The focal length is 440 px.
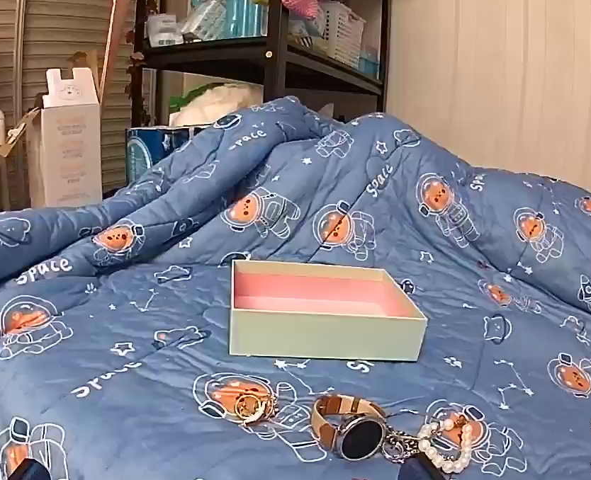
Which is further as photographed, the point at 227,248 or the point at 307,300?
the point at 227,248

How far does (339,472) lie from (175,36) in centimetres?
119.3

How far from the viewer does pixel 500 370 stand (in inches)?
17.70

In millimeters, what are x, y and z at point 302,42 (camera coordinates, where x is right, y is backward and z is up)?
(36, -1101, 543)

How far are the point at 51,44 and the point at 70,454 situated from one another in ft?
5.860

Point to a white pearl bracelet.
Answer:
[446, 442]

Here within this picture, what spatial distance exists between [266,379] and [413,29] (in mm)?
1590

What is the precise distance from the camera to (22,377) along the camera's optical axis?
30.1 cm

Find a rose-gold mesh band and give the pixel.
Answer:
(351, 427)

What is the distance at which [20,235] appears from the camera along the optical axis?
44.4cm

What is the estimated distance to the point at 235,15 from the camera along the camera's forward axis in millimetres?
1029

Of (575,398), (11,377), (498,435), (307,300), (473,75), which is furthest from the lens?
(473,75)

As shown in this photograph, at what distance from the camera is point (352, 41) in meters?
1.388

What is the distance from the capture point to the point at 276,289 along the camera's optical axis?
1.810ft

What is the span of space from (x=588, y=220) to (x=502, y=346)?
0.424 metres

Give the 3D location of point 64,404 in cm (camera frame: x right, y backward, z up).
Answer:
(-17.5, -28.0, -12.1)

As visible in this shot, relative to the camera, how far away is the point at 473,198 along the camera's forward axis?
2.476 feet

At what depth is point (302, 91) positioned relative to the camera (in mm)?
1765

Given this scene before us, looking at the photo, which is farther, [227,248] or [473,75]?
[473,75]
